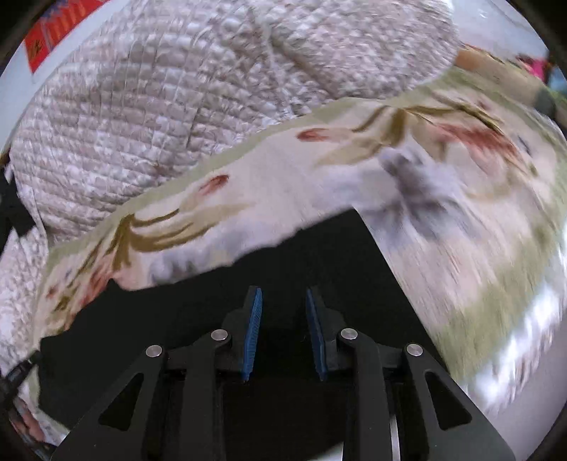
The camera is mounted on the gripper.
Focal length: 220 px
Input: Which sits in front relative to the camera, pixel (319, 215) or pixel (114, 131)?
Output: pixel (319, 215)
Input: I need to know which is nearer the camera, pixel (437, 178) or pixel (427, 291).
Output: pixel (427, 291)
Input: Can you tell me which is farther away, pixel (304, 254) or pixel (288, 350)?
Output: pixel (304, 254)
